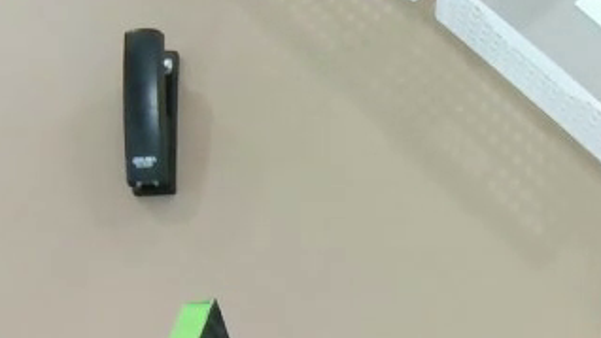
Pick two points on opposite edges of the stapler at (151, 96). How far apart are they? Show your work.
Real size ~ 12.1 cm
Endpoints: (151, 29), (151, 195)
Size in pixels = 195 - 29 = 166 px
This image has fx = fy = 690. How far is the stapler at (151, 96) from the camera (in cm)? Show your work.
Distance from the camera = focal length * real size / size in pixels = 690 * 12.1 / 166 = 50.3 cm
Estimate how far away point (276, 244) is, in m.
0.486
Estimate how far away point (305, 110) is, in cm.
53.0
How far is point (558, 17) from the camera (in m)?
0.575
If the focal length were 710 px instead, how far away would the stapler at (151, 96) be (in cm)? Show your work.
Distance from the camera = focal length * real size / size in pixels = 710 * 12.1 / 166 = 51.8 cm
